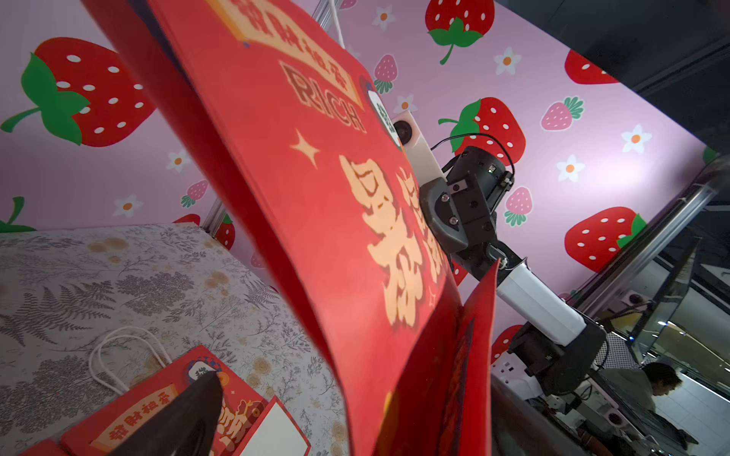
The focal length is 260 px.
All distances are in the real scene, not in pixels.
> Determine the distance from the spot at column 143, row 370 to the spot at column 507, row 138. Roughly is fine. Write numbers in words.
eighty-five centimetres
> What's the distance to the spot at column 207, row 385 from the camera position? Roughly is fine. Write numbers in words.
eight centimetres
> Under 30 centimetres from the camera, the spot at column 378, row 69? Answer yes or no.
no
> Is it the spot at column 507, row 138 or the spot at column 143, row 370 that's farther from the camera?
the spot at column 507, row 138
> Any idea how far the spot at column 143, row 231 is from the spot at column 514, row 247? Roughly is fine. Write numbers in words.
ninety-three centimetres
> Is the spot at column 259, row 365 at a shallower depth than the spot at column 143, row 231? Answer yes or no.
yes
